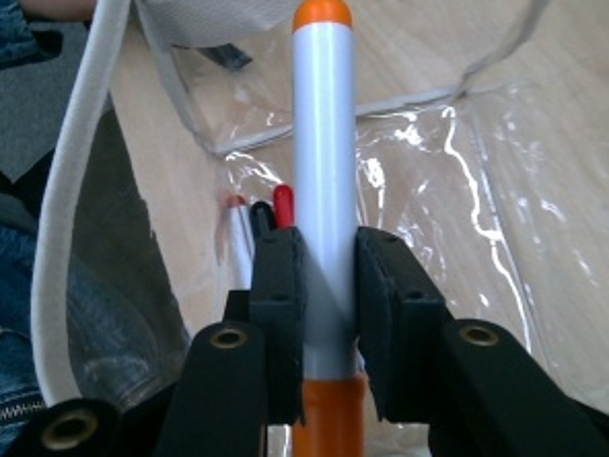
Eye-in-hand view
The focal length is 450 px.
Question: Is pixel x=270, y=136 more remote from the camera than the orange-capped marker seen at x=324, y=180? True or false?
Answer: true

Question: please estimate depth for pixel x=3, y=21
No need to be exact.
Answer: 33 cm

Question: Is pixel x=410, y=266 set back farther from the camera than pixel x=570, y=165? True or false?
Answer: false

Question: quick q: pixel x=184, y=221 under 20 cm from the cam? True or false?
Answer: false

Question: Tell me the distance between the camera and pixel x=83, y=256. No need to be exact.
Answer: 38 cm

Question: depth from camera for pixel x=513, y=21
No need to be exact.
Answer: 36 cm

